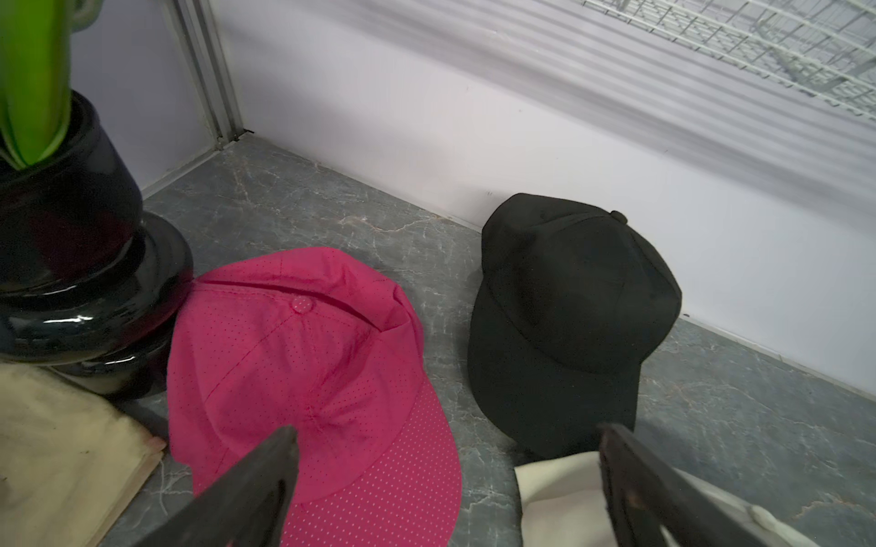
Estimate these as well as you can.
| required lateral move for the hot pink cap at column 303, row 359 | left |
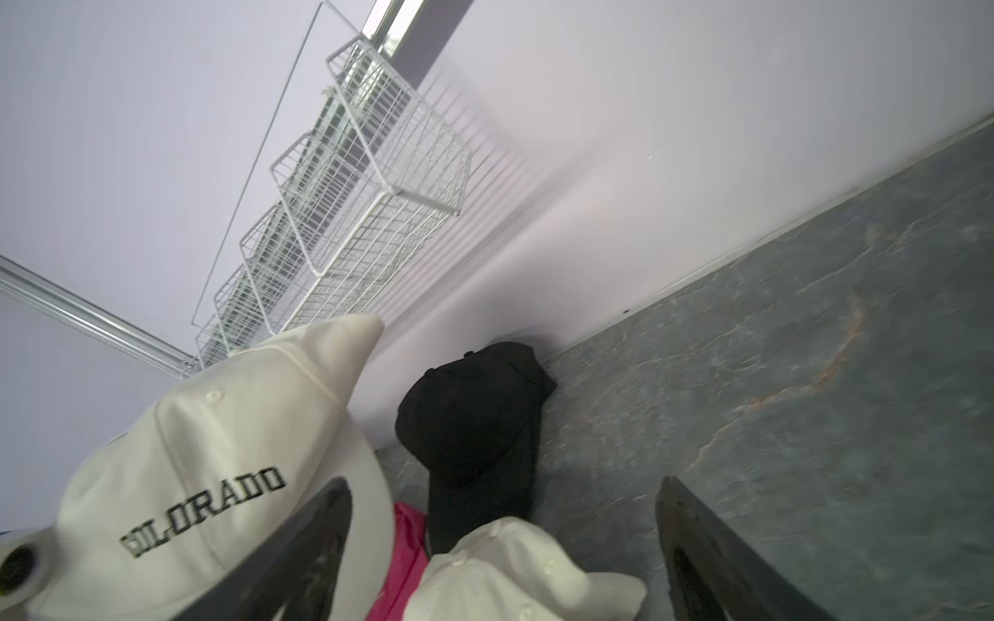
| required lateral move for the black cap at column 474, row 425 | left |
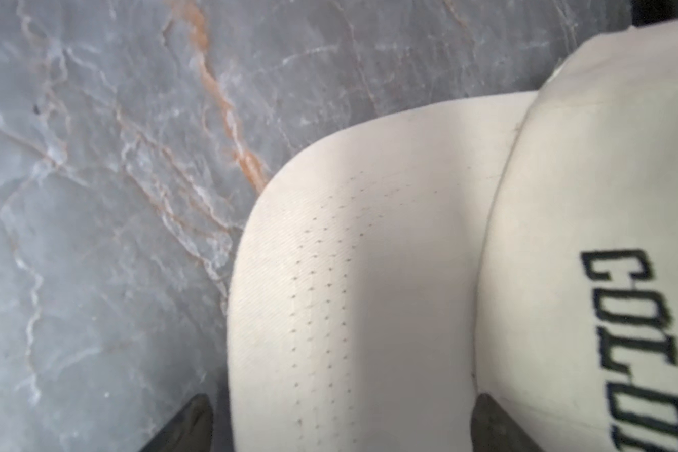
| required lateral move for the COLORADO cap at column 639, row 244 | right |
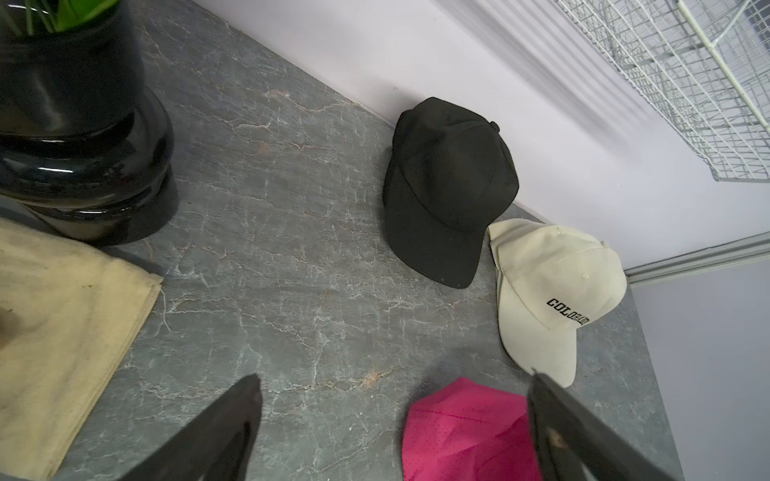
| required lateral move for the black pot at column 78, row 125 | left |
